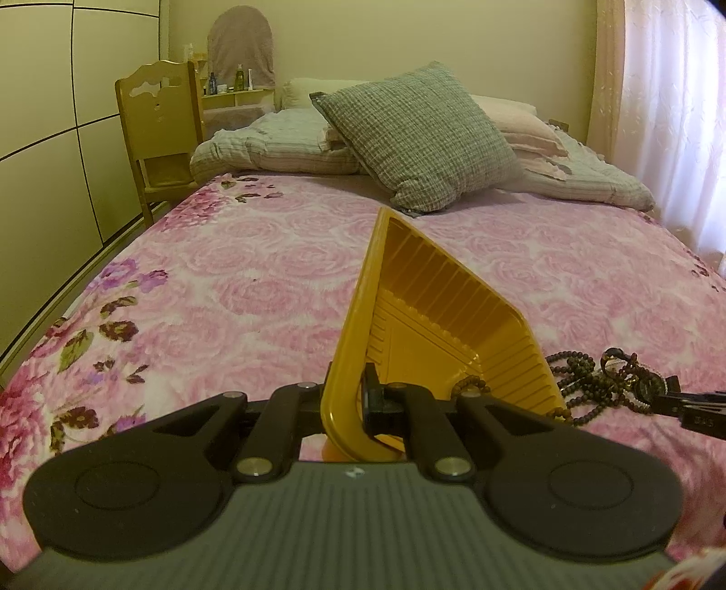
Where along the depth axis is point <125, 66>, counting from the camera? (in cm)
around 126.3 centimeters
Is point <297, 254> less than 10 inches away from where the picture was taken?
no
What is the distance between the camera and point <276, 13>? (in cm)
around 152.6 centimeters
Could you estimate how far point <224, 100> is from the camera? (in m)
around 1.751 meters
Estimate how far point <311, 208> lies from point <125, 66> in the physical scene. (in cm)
around 169.5 centimeters
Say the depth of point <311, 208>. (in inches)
around 27.7 inches
